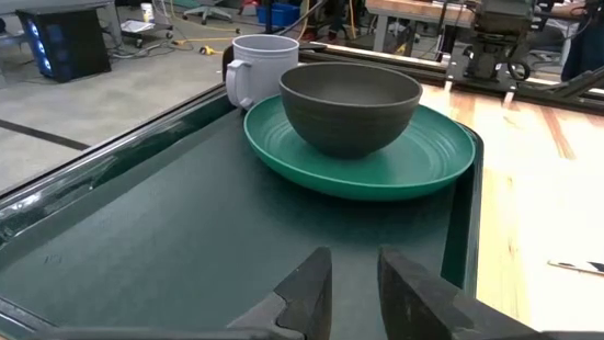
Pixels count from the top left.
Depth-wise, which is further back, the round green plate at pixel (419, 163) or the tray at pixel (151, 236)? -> round green plate
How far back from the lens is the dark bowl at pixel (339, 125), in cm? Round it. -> 33
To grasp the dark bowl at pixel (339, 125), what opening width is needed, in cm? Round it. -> 12
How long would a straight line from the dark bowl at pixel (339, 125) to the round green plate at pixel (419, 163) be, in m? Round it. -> 0.12
